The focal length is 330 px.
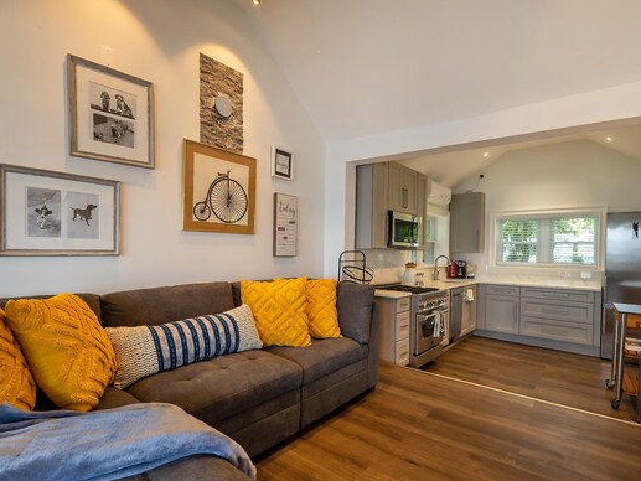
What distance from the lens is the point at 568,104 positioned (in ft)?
7.74

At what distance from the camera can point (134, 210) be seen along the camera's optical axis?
2.25m

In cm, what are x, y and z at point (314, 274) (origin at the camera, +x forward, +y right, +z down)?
(355, -6, 38)

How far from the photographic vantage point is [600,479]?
160 cm

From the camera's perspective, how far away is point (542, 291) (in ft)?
14.6

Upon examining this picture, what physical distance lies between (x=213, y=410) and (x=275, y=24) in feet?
9.83

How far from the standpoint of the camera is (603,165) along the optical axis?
180 inches

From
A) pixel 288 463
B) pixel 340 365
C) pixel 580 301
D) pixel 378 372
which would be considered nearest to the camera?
pixel 288 463

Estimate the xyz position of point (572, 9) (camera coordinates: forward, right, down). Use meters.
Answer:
(2.00, 1.53, -1.40)

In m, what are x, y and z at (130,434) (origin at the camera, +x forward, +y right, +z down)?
(0.95, -0.55, 0.57)

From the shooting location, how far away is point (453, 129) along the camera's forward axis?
2.88 metres

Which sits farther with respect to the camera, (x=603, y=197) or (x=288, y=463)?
(x=603, y=197)

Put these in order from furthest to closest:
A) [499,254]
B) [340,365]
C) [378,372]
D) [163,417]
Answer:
[499,254] → [378,372] → [340,365] → [163,417]

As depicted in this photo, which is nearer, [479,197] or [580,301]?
[580,301]

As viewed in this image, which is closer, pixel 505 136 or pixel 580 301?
pixel 505 136

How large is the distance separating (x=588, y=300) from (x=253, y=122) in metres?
4.65

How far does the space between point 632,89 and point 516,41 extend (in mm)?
818

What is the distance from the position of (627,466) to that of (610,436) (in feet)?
1.05

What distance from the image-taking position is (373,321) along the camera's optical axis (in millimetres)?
2573

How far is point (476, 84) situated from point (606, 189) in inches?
137

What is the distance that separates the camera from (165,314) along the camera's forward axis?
6.71 ft

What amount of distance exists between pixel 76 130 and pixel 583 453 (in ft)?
11.5

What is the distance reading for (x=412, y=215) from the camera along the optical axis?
4281 mm
